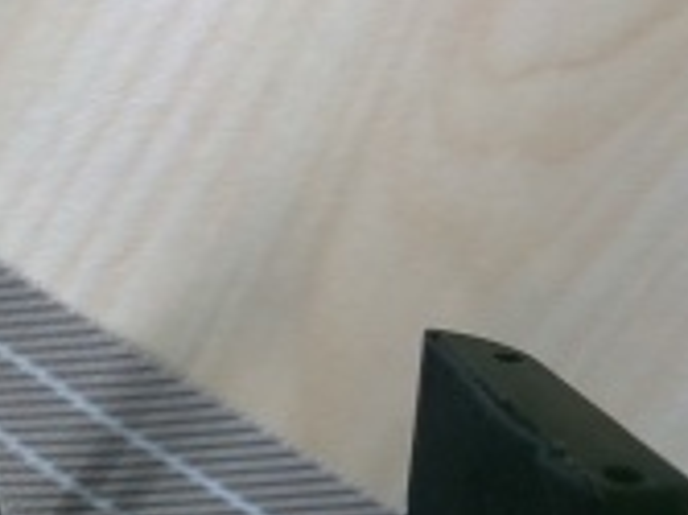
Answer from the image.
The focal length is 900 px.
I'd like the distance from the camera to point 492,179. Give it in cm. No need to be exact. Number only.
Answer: 15
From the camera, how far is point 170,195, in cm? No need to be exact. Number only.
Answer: 15
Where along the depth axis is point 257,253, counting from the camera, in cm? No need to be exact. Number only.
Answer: 15
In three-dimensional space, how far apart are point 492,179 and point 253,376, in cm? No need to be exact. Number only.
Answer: 5
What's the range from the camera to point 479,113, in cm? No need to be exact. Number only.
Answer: 15
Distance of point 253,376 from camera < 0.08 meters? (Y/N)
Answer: N
